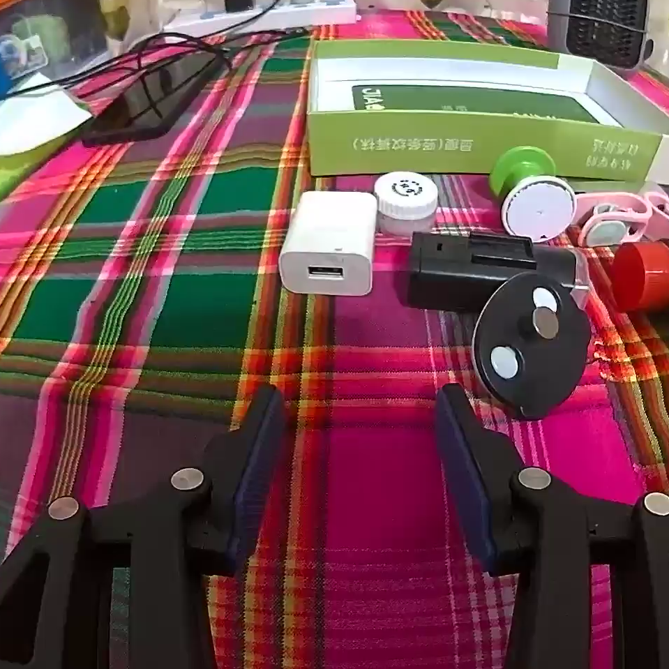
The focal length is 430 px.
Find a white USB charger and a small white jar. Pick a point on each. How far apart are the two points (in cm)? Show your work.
White USB charger: at (328, 245), depth ~ 14.8 cm
Small white jar: at (406, 201), depth ~ 16.9 cm
Offset in the image plane ~ 3.6 cm
Depth offset = 16.9 - 14.8 = 2.1 cm
Straight-line distance = sqrt(offset in the image plane**2 + depth offset**2) = sqrt(3.6**2 + 2.1**2) = 4.2 cm
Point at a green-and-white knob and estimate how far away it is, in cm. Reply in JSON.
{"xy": [534, 197], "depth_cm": 16.3}
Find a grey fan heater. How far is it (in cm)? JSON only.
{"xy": [596, 12], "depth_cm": 32.2}
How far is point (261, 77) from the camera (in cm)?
32.2
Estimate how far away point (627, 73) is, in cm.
36.4
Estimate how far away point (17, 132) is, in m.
0.225
